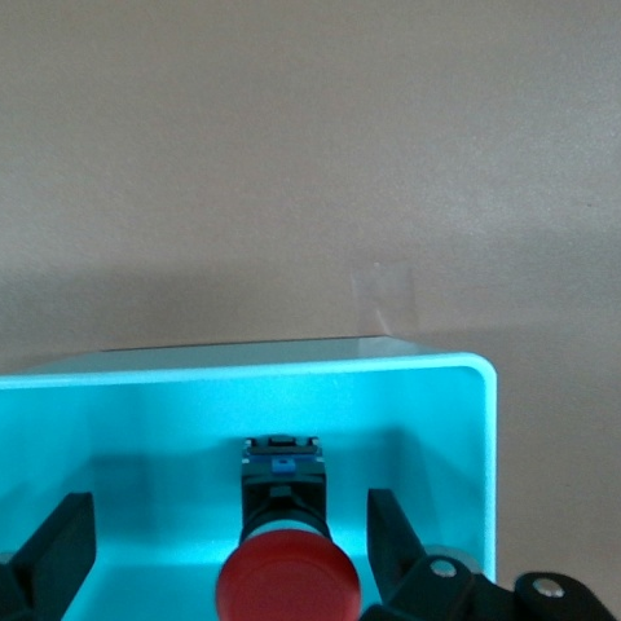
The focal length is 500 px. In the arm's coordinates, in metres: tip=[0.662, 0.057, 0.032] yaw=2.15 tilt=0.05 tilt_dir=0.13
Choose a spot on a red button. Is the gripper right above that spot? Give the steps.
Red button: at (289, 576)
Where the gripper would land: (235, 489)
Gap right in the picture ≈ 0.018 m
Gap up in the picture ≈ -0.006 m
Picture right, in the arm's axes = (cos(yaw), sin(yaw)) = (cos(2.15), sin(2.15)) = (-0.547, 0.837)
Picture up, in the arm's axes = (-sin(yaw), cos(yaw)) = (-0.837, -0.547)
Move = gap right × picture right + gap up × picture up = 0.018 × (-0.547, 0.837) + (-0.006) × (-0.837, -0.547) = (-0.005, 0.018) m
Target = tip + move = (0.662, 0.057) + (-0.005, 0.018) = (0.657, 0.075) m
Length of the move = √((-0.005)² + 0.018²) = 0.019 m
Lined up (within 0.02 m)? 0.019 < 0.02, so yes
